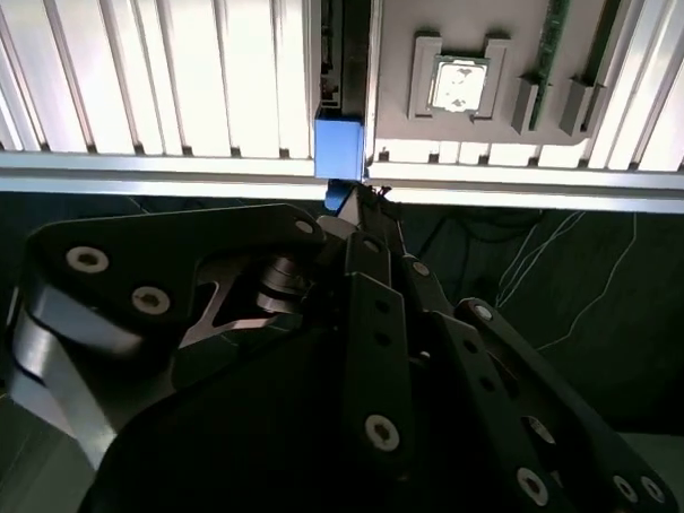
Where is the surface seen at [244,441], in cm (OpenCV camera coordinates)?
(-1.4, 2.6, 6.3)

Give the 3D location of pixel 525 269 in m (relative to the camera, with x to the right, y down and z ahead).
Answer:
(0.569, 0.040, 1.391)

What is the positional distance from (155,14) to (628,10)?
0.318 metres

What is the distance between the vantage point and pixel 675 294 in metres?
1.443

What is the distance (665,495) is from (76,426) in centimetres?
10.7

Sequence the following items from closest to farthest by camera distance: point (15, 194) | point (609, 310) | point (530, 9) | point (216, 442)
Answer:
point (216, 442), point (530, 9), point (15, 194), point (609, 310)

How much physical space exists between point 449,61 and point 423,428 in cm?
27.7

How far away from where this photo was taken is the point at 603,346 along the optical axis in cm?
157.8

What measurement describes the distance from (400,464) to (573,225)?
1.421 metres

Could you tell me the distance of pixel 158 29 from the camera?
1.006 feet

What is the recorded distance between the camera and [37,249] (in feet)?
0.228

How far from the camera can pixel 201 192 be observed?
377mm

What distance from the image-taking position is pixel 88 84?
0.329 metres

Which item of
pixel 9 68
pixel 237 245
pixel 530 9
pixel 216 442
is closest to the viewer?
pixel 216 442

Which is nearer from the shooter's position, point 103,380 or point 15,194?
point 103,380

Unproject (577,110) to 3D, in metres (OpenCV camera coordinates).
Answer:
(0.161, -0.100, 0.303)

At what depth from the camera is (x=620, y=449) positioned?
9.2 centimetres

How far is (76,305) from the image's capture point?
66 mm

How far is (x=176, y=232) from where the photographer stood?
0.089 meters

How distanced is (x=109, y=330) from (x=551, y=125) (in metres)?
0.339

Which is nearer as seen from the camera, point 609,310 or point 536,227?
point 536,227

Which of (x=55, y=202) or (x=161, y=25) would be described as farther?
(x=55, y=202)

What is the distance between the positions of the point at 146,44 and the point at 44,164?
14.2cm
